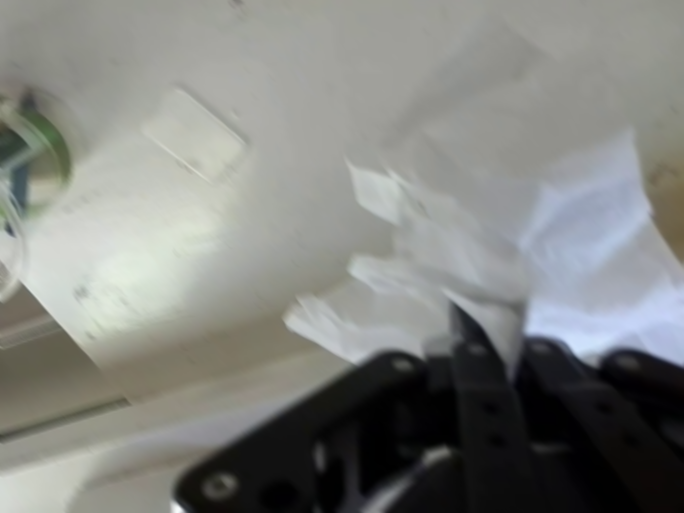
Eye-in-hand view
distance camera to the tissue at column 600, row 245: 5.6 in
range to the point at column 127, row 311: 15.9 in
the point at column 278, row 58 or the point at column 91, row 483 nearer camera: The point at column 278, row 58
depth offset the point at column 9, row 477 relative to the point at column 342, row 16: 5.9 in
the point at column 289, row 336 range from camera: 15.9 in
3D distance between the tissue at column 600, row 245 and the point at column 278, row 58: 8.5 in
